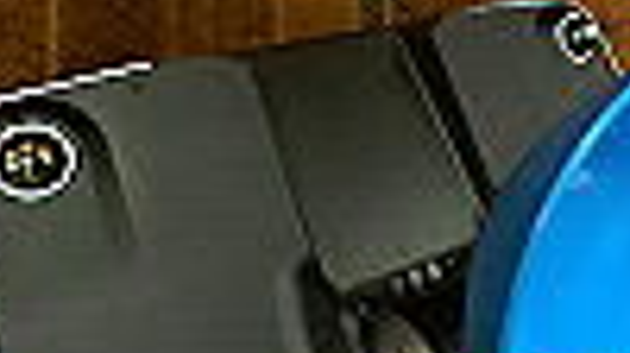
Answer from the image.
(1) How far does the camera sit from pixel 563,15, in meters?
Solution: 0.596
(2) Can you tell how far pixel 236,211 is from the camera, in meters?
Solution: 0.456
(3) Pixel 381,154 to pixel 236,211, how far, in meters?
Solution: 0.155
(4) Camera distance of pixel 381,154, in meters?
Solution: 0.538
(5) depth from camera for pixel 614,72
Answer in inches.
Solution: 24.4
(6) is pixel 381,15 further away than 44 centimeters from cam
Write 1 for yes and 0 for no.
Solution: 1
